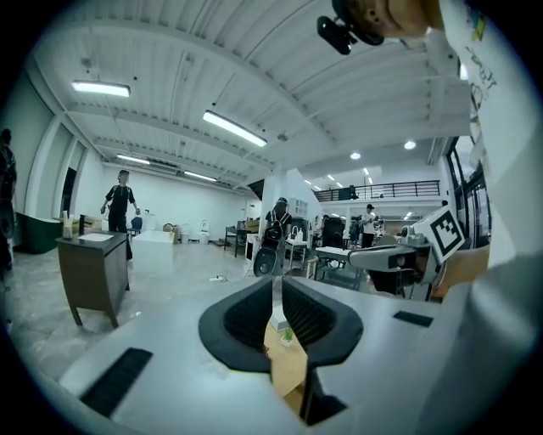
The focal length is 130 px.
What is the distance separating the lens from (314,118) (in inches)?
69.20

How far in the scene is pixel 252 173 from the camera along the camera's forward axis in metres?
4.399

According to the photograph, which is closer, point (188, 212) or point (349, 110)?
point (349, 110)

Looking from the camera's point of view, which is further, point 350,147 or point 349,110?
point 350,147

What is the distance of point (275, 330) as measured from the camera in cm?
60.4

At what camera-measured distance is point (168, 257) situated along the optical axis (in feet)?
5.995

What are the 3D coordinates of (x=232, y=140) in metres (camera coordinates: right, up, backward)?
(-0.969, 1.711, -2.603)

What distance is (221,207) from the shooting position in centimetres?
552.7

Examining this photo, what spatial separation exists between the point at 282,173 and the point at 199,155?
8.222ft

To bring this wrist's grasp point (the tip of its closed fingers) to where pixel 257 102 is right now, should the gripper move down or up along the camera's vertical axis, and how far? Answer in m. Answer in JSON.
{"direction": "up", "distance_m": 1.784}

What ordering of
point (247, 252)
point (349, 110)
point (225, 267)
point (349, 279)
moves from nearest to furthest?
point (349, 110) < point (349, 279) < point (225, 267) < point (247, 252)

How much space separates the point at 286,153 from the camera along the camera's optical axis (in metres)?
2.966

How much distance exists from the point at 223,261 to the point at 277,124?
335.6 cm

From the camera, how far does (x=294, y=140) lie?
2.459m

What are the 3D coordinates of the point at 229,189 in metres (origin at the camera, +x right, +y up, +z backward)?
(-2.021, 1.163, -5.405)

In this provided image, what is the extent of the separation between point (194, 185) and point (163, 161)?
1586 mm

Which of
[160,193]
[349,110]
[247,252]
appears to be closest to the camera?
[349,110]

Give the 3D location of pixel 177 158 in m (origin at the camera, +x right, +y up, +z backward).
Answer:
(-3.029, 1.769, -3.211)

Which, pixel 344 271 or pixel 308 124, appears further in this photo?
pixel 344 271

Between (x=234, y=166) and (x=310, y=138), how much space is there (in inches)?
103.27

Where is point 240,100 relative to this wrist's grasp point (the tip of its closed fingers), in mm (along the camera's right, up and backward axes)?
(-539, 1809, -1419)

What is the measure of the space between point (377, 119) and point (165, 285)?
4.209 metres

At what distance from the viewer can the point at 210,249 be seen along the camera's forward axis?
414.3cm

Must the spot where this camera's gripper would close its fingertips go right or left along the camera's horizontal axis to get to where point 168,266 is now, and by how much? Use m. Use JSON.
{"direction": "left", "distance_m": 1.934}

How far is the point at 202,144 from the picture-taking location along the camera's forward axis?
9.040 feet

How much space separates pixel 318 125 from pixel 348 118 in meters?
0.518

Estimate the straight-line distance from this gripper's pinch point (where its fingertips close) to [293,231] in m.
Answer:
2.736
